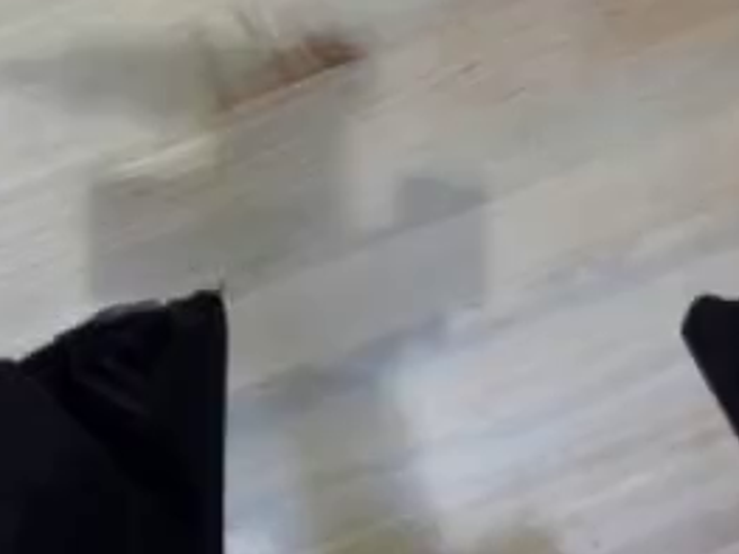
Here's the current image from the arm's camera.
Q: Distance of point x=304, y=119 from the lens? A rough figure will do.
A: Relative to the camera, point x=304, y=119 sits at a depth of 514 mm.
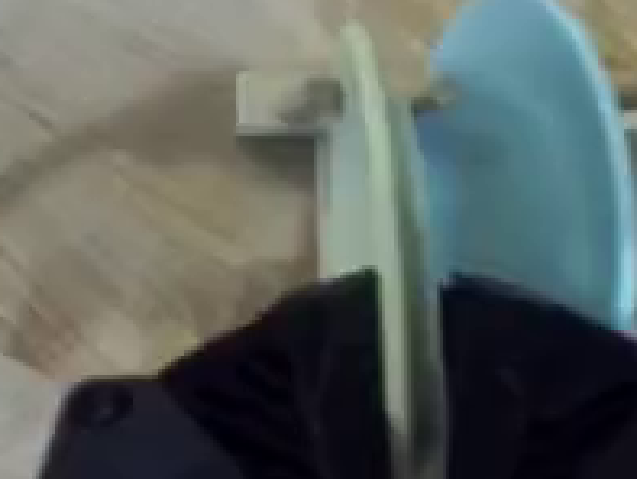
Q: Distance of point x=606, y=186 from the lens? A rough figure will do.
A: Relative to the camera, point x=606, y=186 sits at a depth of 217 mm.
